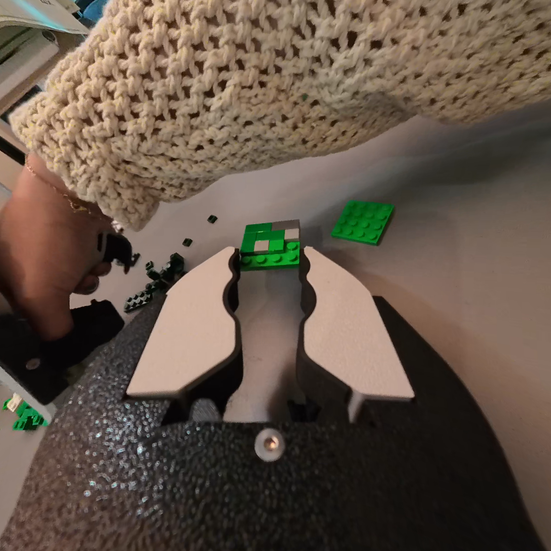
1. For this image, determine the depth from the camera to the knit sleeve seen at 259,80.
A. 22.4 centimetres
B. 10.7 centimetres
B. 10.7 centimetres
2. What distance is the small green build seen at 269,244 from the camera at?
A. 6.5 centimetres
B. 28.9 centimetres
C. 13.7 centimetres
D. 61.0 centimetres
C. 13.7 centimetres
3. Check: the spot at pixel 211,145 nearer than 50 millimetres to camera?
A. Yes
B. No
B. No
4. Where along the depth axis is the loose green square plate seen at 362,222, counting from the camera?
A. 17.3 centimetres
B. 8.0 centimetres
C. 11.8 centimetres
A. 17.3 centimetres
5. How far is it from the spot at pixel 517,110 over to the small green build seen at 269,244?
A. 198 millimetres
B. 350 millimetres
A. 198 millimetres
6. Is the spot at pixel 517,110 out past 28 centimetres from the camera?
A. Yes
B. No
B. No
